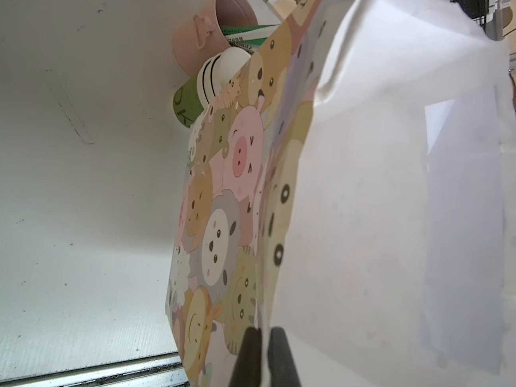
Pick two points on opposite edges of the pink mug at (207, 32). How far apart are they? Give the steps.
Actual size: about 14.2 cm
Edges: (176, 58), (246, 0)
Size in the image = sqrt((246 - 176)^2 + (58 - 0)^2) = 91 px
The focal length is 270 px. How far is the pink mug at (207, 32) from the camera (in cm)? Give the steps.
Distance = focal length * actual size / size in the image = 270 * 14.2 / 91 = 42.1 cm
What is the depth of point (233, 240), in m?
0.14
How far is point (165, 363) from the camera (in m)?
0.41
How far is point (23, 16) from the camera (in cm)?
30.5
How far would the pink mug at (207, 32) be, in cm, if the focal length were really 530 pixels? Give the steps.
Distance = focal length * actual size / size in the image = 530 * 14.2 / 91 = 82.7 cm
